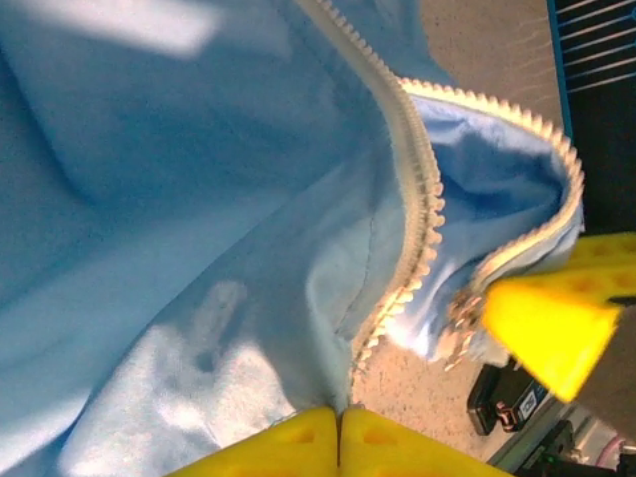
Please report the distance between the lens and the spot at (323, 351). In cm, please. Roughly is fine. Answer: 10
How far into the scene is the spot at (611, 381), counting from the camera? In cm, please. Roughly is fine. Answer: 15
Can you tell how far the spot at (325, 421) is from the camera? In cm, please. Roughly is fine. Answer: 8
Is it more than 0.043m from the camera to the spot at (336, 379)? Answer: yep
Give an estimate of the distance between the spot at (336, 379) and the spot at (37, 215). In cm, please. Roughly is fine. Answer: 13
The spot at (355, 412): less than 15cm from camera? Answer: yep
